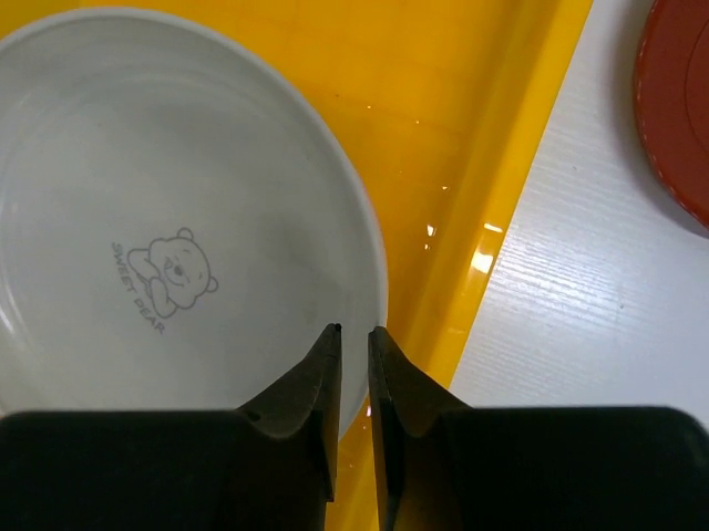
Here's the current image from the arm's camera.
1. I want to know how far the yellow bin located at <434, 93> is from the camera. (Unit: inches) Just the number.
8.6
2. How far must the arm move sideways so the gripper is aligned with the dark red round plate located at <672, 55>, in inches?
right 5.9
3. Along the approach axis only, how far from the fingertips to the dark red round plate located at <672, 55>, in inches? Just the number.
5.0
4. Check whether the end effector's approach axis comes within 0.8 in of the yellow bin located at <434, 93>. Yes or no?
No
